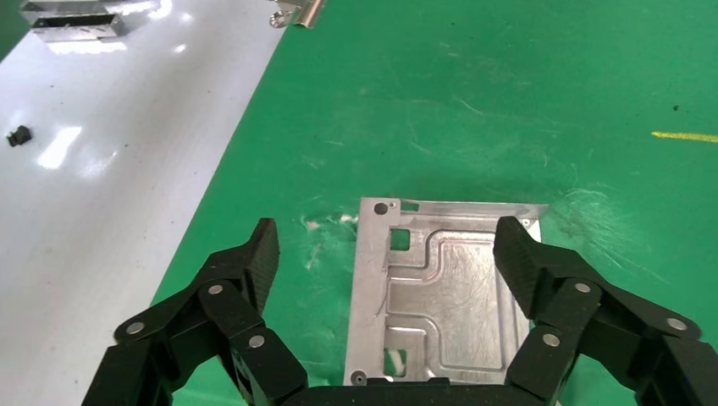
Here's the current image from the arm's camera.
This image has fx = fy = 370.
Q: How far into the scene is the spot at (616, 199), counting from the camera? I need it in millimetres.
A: Looks like 237 mm.
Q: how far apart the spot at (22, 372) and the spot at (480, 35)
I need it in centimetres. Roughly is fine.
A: Looks like 47 cm.
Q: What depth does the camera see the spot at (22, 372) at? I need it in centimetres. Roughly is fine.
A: 30 cm, roughly.
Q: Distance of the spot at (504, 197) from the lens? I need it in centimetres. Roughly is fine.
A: That's 24 cm.
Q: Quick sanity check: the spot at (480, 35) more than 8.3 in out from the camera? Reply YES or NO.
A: YES
